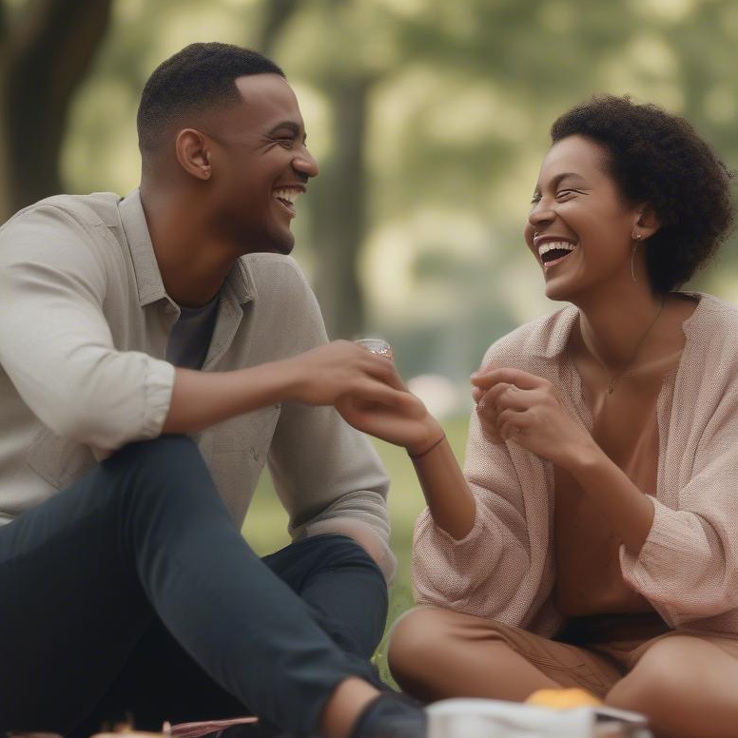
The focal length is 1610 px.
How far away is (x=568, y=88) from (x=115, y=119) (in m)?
6.93

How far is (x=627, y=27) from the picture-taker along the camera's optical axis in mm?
19475

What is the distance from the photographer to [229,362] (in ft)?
13.7

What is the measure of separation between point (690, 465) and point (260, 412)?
3.60 feet

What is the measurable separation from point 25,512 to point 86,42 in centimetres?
1047

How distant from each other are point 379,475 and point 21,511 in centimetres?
101

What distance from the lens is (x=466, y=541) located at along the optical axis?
417 centimetres

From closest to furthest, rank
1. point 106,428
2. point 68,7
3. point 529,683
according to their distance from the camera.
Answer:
1. point 106,428
2. point 529,683
3. point 68,7

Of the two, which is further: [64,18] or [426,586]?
[64,18]

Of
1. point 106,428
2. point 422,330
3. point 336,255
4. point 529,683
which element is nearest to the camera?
point 106,428

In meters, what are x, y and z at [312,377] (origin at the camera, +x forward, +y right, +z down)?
(3.54, -0.12, 0.02)

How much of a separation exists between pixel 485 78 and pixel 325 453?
16725 millimetres

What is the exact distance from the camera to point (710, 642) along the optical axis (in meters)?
3.83

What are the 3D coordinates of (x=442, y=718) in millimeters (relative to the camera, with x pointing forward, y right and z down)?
(2991, 137, 649)

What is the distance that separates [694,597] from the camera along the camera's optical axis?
383cm

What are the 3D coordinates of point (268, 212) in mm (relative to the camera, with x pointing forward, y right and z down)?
(4101, -255, -397)

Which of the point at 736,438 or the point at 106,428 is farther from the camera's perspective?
the point at 736,438

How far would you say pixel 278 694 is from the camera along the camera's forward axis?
10.2ft

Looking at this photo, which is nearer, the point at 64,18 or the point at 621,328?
the point at 621,328

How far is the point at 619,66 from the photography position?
2019 cm

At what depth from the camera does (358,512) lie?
4.26 metres

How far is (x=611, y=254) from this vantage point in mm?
4247

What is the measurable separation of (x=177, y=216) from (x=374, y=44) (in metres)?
16.2
